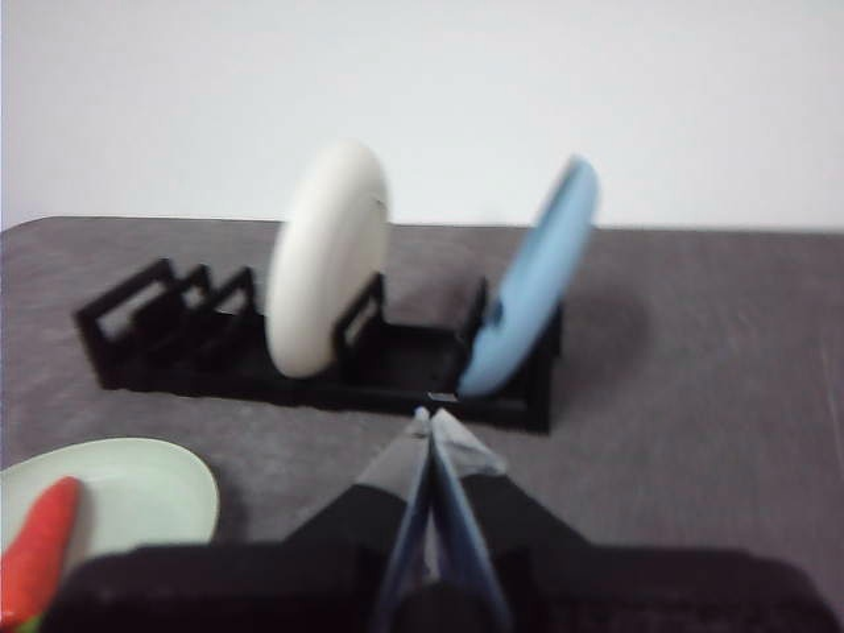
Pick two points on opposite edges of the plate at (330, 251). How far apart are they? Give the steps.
Physical span ≈ 17.6 cm
Edge pixels: (280, 371), (371, 152)
Apparent span = √((371 − 280)² + (371 − 152)²) = 237 px
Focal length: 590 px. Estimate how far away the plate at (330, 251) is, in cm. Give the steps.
Depth = focal length × physical span / apparent span = 590 × 17.6 / 237 = 43.8 cm
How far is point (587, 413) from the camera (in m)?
0.45
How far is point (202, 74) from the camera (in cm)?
78.6
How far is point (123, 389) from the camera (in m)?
0.53
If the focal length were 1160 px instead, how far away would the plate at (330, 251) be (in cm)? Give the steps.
Depth = focal length × physical span / apparent span = 1160 × 17.6 / 237 = 86.1 cm
